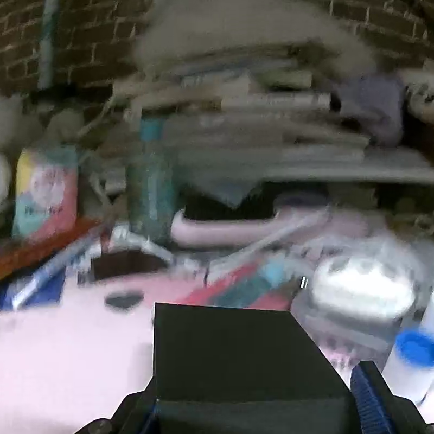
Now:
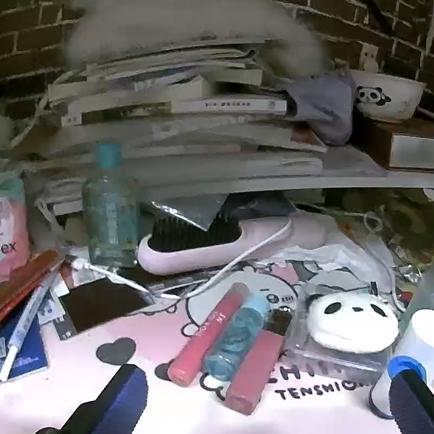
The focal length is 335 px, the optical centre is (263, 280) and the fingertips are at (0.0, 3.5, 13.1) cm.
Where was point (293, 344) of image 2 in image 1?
[302, 313]
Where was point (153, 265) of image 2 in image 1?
[183, 235]
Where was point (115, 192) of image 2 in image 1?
[156, 167]
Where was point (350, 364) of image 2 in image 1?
[356, 336]
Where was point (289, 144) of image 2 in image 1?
[331, 137]
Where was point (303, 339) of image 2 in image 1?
[313, 310]
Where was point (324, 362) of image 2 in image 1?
[333, 337]
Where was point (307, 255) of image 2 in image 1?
[346, 245]
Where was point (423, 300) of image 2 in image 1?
out of view
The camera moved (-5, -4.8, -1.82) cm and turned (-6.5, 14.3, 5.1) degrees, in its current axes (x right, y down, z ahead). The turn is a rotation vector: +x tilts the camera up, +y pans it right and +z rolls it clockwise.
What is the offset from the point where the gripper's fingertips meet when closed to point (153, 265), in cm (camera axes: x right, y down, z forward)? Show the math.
Same point in image 1: (183, 235)
Lens distortion: small
With the camera's turn undone = (183, 235) rotated by (6.5, -14.3, -5.1) degrees = (78, 201)
Disparity in x = 78 − 153 = -75 px
Pixels from centre = 78 − 263 = -185 px
Depth = (focal length × move right − pixels from centre × move ahead) / disparity = (335 × (-5) − (-185) × (-1.82)) / (-75) = (-1675 − 336.7) / (-75) = -2011.7 / (-75) = 26.8 cm
Right of the camera ≈ -9.2 cm
Down from the camera ≈ -1.3 cm
From the fingertips = (right, down, depth) − fingertips = (-9.2, -1.3, 26.8) − (0.0, 3.5, 13.1) = (-9.2, -4.8, 13.7) cm
Is that point where the fingertips would close? no
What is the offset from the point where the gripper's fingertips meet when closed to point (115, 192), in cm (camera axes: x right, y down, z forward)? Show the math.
Same point in image 1: (156, 167)
Lens distortion: noticeable, but triangulation still works here
With the camera's turn undone = (156, 167) rotated by (6.5, -14.3, -5.1) degrees = (31, 120)
Disparity in x = 31 − 115 = -84 px
Pixels from centre = 31 − 263 = -232 px
Depth = (focal length × move right − pixels from centre × move ahead) / disparity = (335 × (-5) − (-232) × (-1.82)) / (-84) = (-1675 − 422.24) / (-84) = -2097.24 / (-84) = 25.0 cm
Right of the camera ≈ -12.2 cm
Down from the camera ≈ -7.2 cm
From the fingertips = (right, down, depth) − fingertips = (-12.2, -7.2, 25.0) − (0.0, 3.5, 13.1) = (-12.2, -10.7, 11.9) cm
Is that point where the fingertips would close? no
